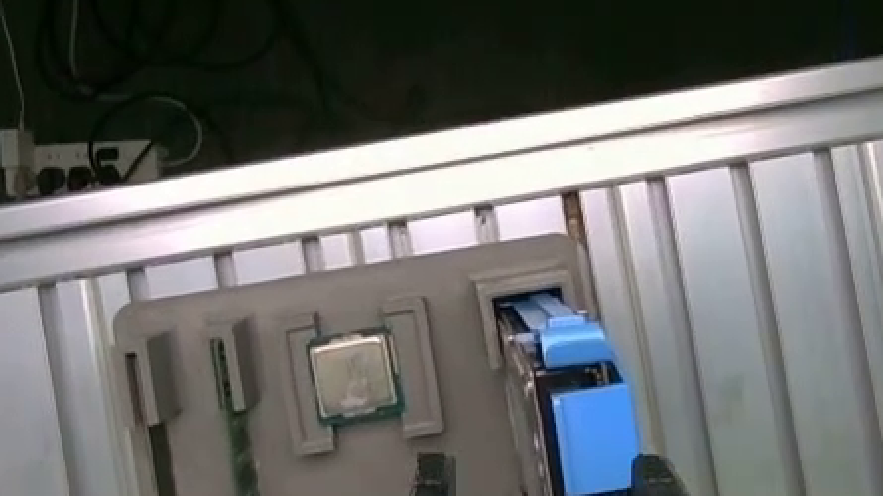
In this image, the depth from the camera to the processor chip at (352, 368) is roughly 33.2 centimetres.
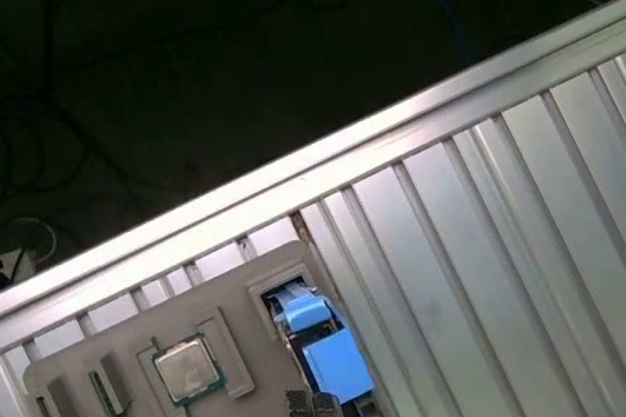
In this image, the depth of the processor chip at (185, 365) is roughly 34.8 centimetres.
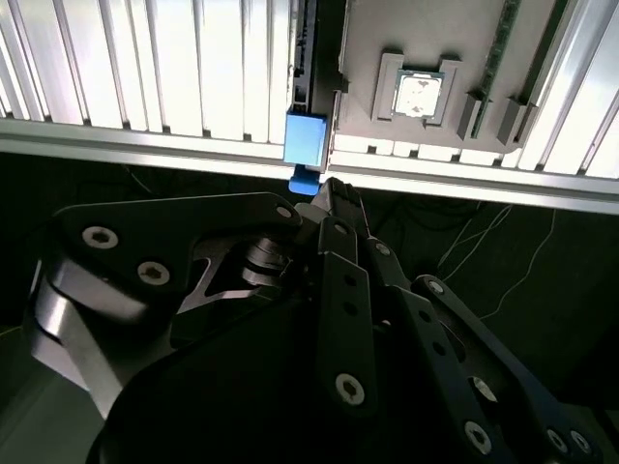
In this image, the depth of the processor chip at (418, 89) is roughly 31.2 centimetres.
